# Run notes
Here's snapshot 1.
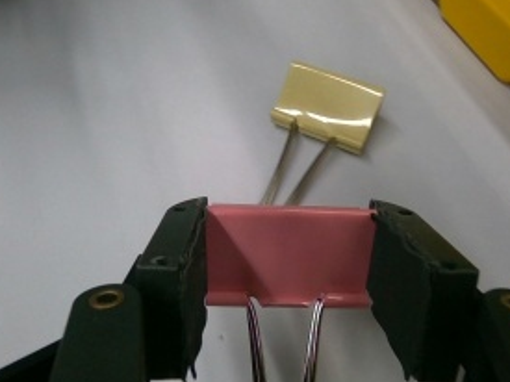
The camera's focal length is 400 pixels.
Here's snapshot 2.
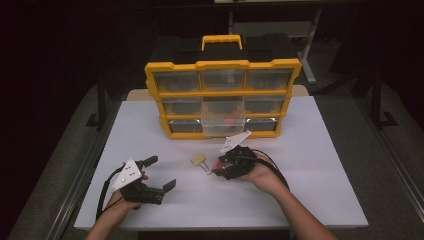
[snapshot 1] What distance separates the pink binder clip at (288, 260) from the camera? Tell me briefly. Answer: Roughly 8.6 cm.
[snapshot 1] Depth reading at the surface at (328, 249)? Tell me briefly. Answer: Roughly 8.6 cm from the viewpoint.
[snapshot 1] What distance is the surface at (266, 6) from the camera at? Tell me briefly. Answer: Depth: 22.2 cm.
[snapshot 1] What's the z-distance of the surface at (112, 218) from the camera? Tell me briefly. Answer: 16.6 cm.
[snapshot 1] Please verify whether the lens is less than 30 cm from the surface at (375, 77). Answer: yep
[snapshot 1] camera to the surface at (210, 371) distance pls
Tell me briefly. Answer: I'd estimate 13.7 cm.
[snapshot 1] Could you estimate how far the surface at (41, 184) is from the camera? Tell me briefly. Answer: The camera is 17.5 cm from the surface at (41, 184).
